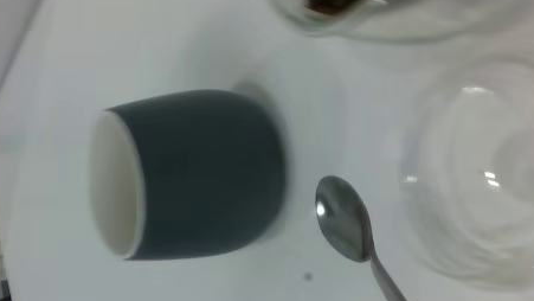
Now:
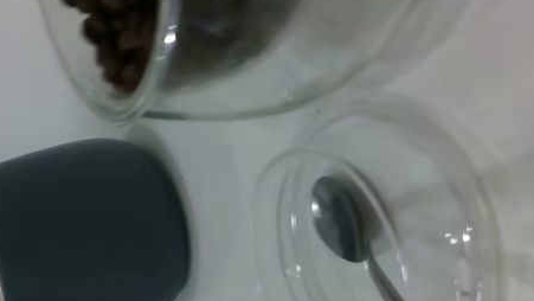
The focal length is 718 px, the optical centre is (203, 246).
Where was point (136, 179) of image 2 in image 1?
[247, 122]
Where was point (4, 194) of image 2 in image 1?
[144, 123]
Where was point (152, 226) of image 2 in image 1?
[259, 162]
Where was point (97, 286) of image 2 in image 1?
[215, 207]
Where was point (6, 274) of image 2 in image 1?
[148, 187]
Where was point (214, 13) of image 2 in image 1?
out of view
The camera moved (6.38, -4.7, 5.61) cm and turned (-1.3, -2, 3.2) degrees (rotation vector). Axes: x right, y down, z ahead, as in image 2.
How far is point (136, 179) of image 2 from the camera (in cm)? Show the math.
Match in image 1: (247, 122)
Lens distortion: small
Corrected for the turn = (247, 122) rotated by (1.3, 2, -3.2) degrees = (265, 102)
Disparity in x = 265 − 136 = 129 px
Pixels from centre = 265 − 203 = 62 px
Depth = (focal length × move right − pixels from centre × move ahead) / disparity = (718 × 6.38 − 62 × 5.61) / 129 = (4580.84 − 347.82) / 129 = 4233.02 / 129 = 32.8 cm
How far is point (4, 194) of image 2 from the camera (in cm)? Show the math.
Match in image 1: (144, 123)
Lens distortion: small
Corrected for the turn = (144, 123) rotated by (1.3, 2, -3.2) degrees = (162, 109)
Disparity in x = 162 − 4 = 158 px
Pixels from centre = 162 − 203 = -41 px
Depth = (focal length × move right − pixels from centre × move ahead) / disparity = (718 × 6.38 − (-41) × 5.61) / 158 = (4580.84 − (-230.01)) / 158 = 4810.85 / 158 = 30.4 cm
